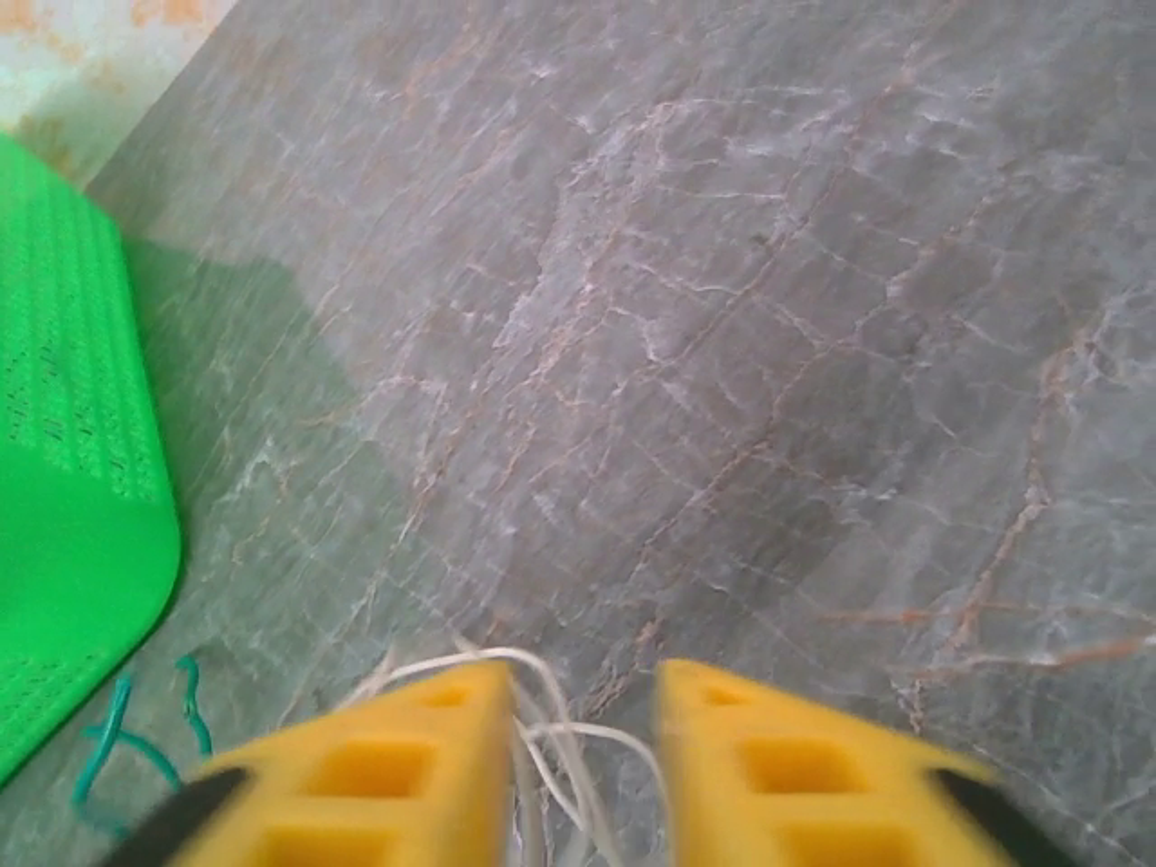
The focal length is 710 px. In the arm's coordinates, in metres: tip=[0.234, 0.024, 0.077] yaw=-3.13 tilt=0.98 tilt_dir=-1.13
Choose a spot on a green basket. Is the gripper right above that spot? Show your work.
Green basket: pixel (91, 537)
Where the gripper would land: (763, 706)
Gap right in the picture: about -0.210 m
Gap up in the picture: about 0.054 m
Picture right, in the arm's axes = (cos(yaw), sin(yaw)) = (cos(-3.13), sin(-3.13)) = (-1.000, -0.012)
Picture up, in the arm's axes = (-sin(yaw), cos(yaw)) = (0.012, -1.000)
Move = gap right * picture right + gap up * picture up = -0.210 * (-1.000, -0.012) + 0.054 * (0.012, -1.000) = (0.211, -0.051) m
Target = tip + move = (0.234, 0.024) + (0.211, -0.051) = (0.445, -0.027) m
Length of the move = sqrt(0.211^2 + (-0.051)^2) = 0.217 m
Lined up (within 0.02 m)? 0.217 >= 0.02, so no
